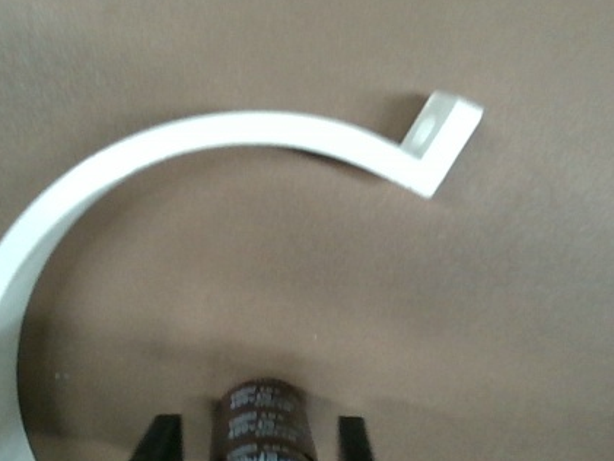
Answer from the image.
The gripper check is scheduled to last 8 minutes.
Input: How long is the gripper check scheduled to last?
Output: It is scheduled to last 8 minutes.
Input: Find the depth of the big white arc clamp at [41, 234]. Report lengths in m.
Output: 0.132
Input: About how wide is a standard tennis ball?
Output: About 6.7 centimetres
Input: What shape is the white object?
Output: A curved arc, like a C
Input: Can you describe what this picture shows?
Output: A curved white piece with a bent end lies on a brown surface, with a dark cylinder covered in small printed text between two black gripper tips at the bottom.
